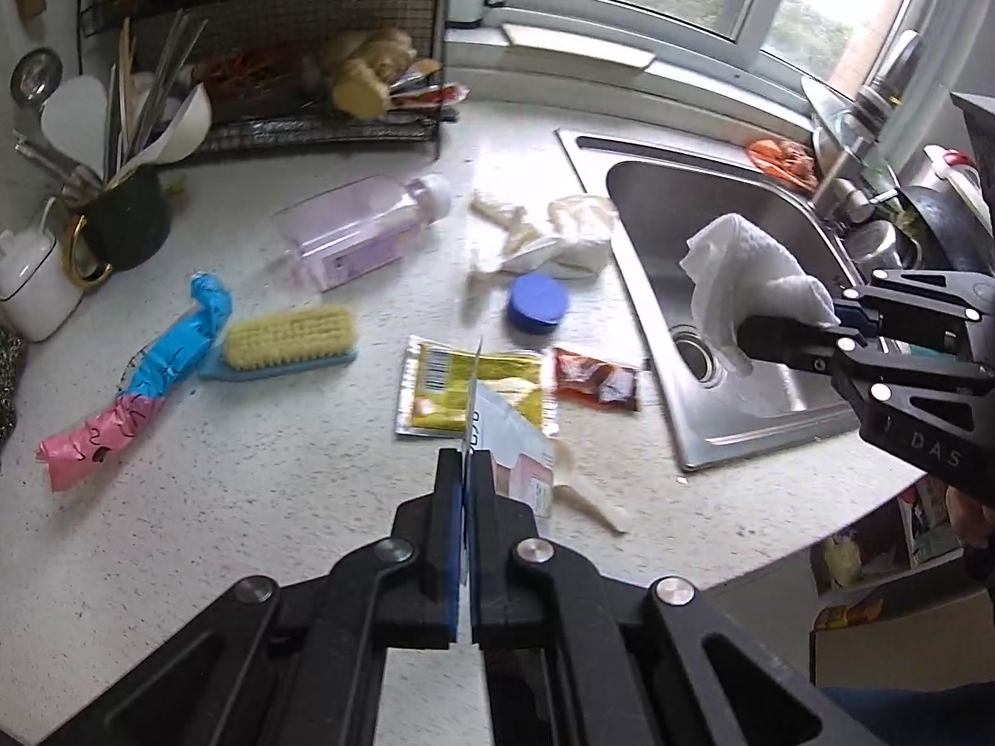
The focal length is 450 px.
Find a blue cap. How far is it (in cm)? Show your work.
Position in the image: (537, 306)
Edge pixels: (510, 298), (567, 310)
Span in the image = sqrt((567 - 510)^2 + (310 - 298)^2) = 58 px
True span: about 4.4 cm
Depth = focal length * true span / span in the image = 450 * 4.4 / 58 = 34.1 cm
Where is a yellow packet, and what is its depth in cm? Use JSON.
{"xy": [436, 378], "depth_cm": 30.0}
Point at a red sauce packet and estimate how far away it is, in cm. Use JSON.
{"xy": [594, 382], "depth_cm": 31.5}
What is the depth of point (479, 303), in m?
0.344
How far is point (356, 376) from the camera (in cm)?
29.7
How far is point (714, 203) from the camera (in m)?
0.553
